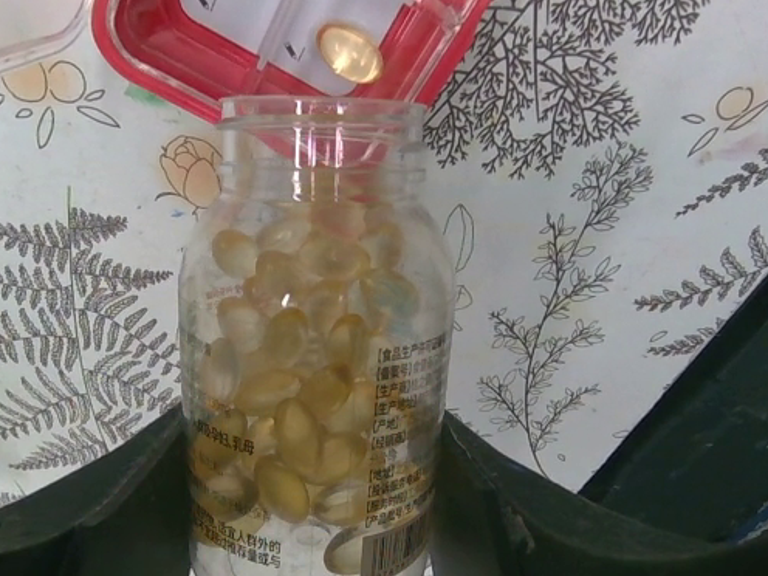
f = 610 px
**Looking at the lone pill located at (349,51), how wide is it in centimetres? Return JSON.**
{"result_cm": 1.0}

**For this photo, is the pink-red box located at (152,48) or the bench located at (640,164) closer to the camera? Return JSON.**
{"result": "pink-red box"}

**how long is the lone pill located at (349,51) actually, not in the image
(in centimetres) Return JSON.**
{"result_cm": 1.5}

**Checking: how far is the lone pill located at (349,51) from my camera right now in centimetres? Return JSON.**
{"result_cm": 12.7}

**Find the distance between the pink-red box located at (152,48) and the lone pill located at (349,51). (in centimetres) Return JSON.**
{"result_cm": 4.0}

